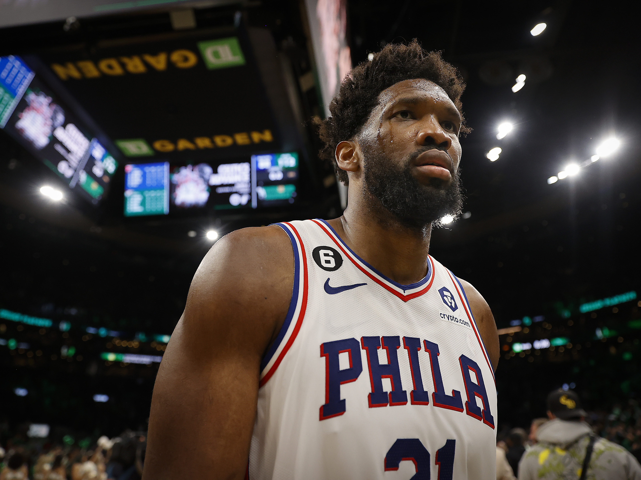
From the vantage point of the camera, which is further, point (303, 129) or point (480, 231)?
point (480, 231)

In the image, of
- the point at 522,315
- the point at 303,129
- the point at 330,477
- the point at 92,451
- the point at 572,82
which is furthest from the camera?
the point at 522,315

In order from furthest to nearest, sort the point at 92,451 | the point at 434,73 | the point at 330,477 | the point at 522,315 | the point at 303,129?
1. the point at 522,315
2. the point at 92,451
3. the point at 303,129
4. the point at 434,73
5. the point at 330,477

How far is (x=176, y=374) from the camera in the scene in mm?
1145

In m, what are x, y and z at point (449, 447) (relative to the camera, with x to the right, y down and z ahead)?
(0.36, 0.58, 1.28)

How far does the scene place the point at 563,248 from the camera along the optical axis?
2080 centimetres

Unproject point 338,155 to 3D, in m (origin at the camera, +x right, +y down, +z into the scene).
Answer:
(0.08, -0.34, 1.87)

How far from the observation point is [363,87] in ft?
6.43

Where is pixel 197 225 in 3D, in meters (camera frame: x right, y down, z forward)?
(-1.88, -0.23, 7.03)

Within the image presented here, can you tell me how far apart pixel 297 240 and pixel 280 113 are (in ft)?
18.6

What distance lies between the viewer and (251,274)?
1.27m

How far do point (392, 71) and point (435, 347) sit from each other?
1152 mm

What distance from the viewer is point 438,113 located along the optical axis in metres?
1.69

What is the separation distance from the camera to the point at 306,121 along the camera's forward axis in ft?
13.6

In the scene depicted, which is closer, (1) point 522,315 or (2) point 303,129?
(2) point 303,129

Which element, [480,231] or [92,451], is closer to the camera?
[92,451]

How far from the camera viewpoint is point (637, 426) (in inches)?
482

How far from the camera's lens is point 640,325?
2037cm

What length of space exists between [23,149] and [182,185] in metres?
1.64

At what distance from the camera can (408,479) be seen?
118 cm

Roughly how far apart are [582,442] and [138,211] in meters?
5.09

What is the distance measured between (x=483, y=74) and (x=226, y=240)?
676cm

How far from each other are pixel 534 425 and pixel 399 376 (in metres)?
8.29
